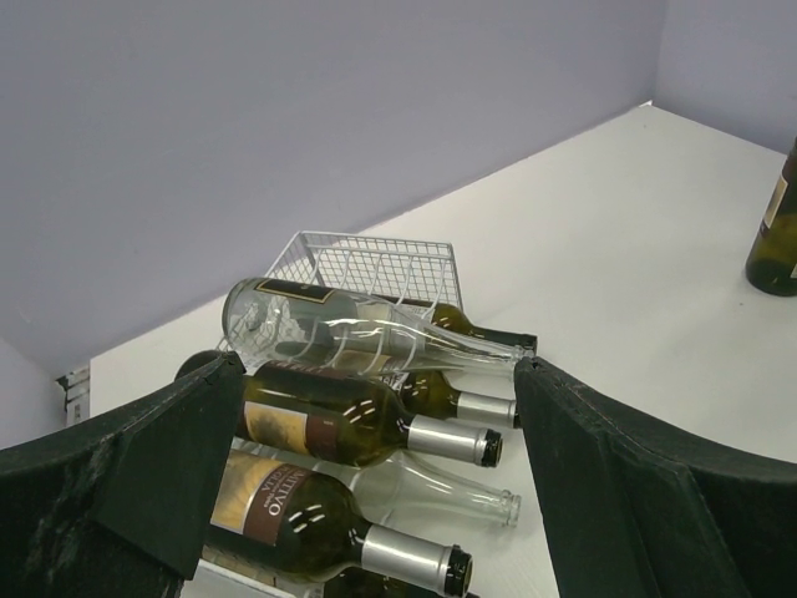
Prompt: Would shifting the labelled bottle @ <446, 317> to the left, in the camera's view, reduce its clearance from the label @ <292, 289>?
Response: Yes

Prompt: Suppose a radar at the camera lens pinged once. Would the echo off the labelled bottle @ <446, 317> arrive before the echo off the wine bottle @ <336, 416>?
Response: No

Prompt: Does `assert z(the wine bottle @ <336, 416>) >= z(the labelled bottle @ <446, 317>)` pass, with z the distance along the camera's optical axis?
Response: No

